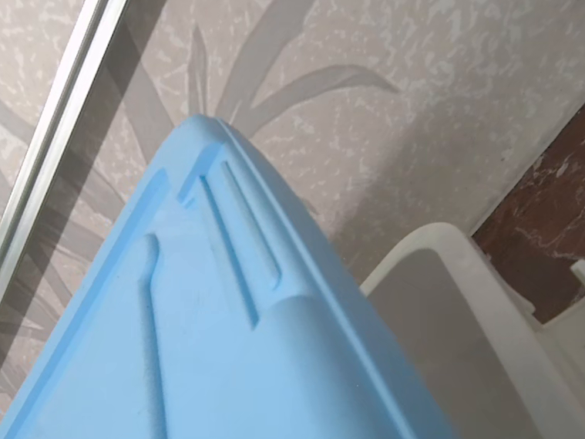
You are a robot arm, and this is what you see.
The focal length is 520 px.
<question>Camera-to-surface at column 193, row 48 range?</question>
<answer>~486 mm</answer>
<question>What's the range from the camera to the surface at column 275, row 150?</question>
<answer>~527 mm</answer>
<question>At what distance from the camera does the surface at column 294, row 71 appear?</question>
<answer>~504 mm</answer>
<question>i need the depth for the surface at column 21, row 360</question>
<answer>~566 mm</answer>
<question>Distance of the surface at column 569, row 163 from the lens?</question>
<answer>~477 mm</answer>
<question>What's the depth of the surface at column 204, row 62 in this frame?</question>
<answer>~491 mm</answer>
